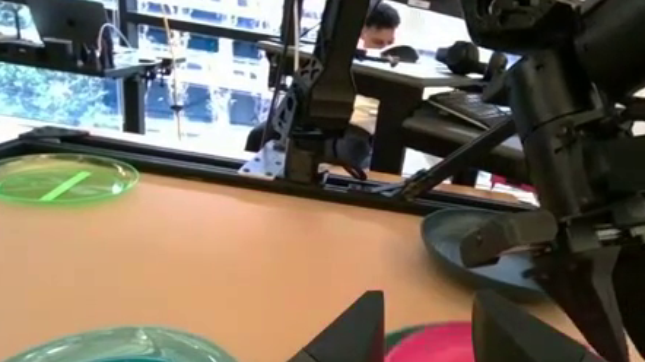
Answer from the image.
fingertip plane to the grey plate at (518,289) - 304 millimeters.
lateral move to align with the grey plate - Right by 118 millimeters.
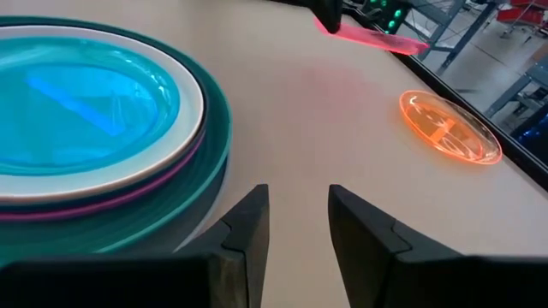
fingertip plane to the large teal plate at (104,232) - 41 millimeters.
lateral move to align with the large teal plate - Left by 111 millimeters.
